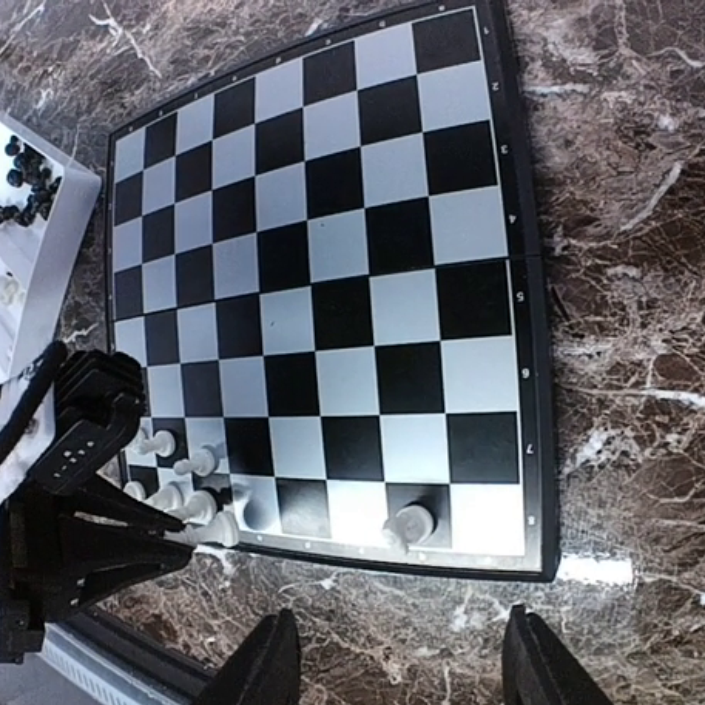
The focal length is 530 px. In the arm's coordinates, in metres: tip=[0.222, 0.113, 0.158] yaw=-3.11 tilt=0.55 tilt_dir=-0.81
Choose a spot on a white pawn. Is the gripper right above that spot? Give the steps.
White pawn: at (202, 463)
Going straight down, the gripper lands at: (521, 480)
Gap right in the image ≈ -0.172 m
Gap up in the image ≈ -0.007 m (as if seen from straight overhead; perspective puts the point's pixel above the landing spot)
Image right, in the arm's axes = (cos(yaw), sin(yaw)) = (cos(-3.11), sin(-3.11)) = (-1.000, -0.032)
Image up, in the arm's axes = (-sin(yaw), cos(yaw)) = (0.032, -1.000)
Move = gap right × image right + gap up × image up = -0.172 × (-1.000, -0.032) + (-0.007) × (0.032, -1.000) = (0.172, 0.013) m
Target = tip + move = (0.222, 0.113) + (0.172, 0.013) = (0.394, 0.126) m
Distance to move = √(0.172² + 0.013²) = 0.172 m
Lined up (within 0.02 m)? 0.172 ≥ 0.02, so no
